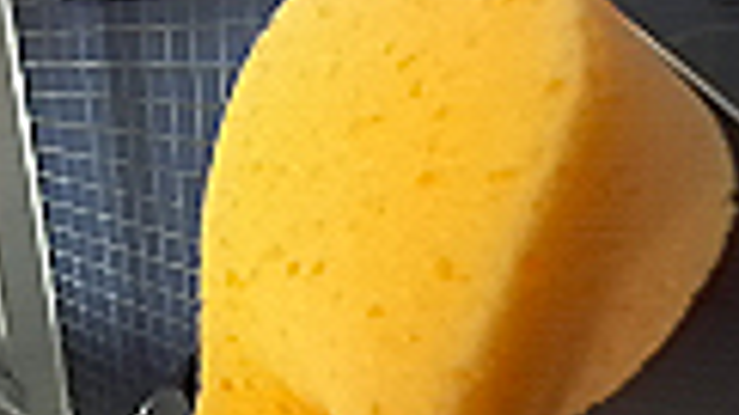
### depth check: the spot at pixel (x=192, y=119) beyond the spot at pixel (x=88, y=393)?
nope

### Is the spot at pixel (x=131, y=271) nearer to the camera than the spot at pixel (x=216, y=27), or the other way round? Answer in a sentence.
The spot at pixel (x=216, y=27) is closer to the camera.

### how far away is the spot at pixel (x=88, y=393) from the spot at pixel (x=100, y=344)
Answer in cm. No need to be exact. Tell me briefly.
~16 cm

